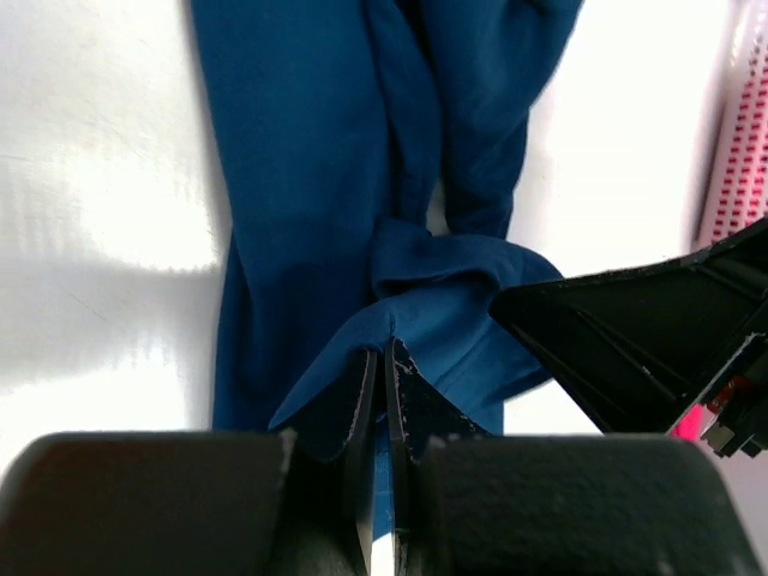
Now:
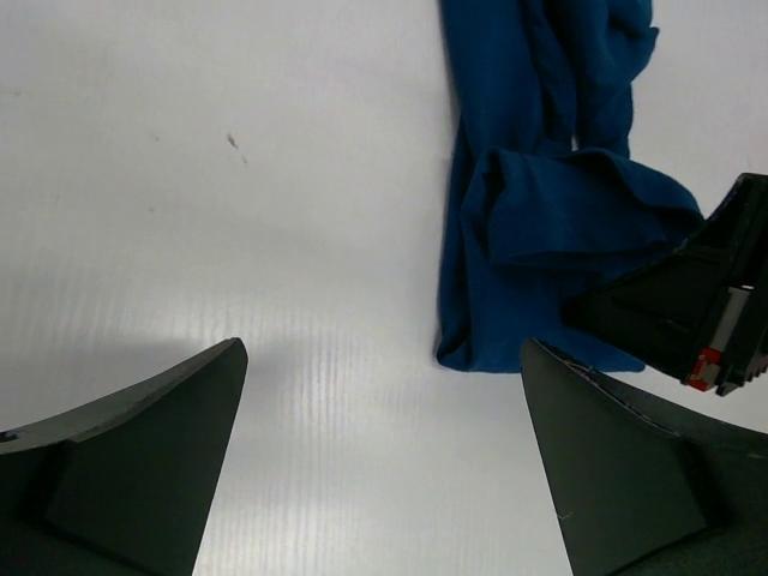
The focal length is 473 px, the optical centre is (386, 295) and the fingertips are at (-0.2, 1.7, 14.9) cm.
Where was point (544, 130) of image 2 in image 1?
[388, 200]
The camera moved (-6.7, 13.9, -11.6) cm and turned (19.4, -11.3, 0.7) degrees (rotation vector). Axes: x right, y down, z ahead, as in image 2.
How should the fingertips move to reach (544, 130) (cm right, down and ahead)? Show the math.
In image 1: (388, 200)
Lens distortion: small
Corrected for the turn = (388, 200) rotated by (-19.4, 11.3, -0.7) degrees = (483, 361)
Parallax in y = 361 - 130 = 231 px
Pixels from centre = 361 - 295 = 66 px
Depth = (focal length * move down - pixels from centre * move ahead) / parallax = (473 * 13.9 - 66 * (-11.6)) / 231 = (6574.7 - (-765.6)) / 231 = 7340.3 / 231 = 31.8 cm
Right of the camera = (x - centre x) * depth / focal length = (544 - 386) * 31.8 / 473 = 10.6 cm
Down from the camera = (y - centre y) * depth / focal length = (130 - 295) * 31.8 / 473 = -11.1 cm
From the fingertips = (right, down, depth) - fingertips = (10.6, -11.1, 31.8) - (-0.2, 1.7, 14.9) = (10.8, -12.8, 16.9) cm
If I closed now, would that point be between the fingertips? no
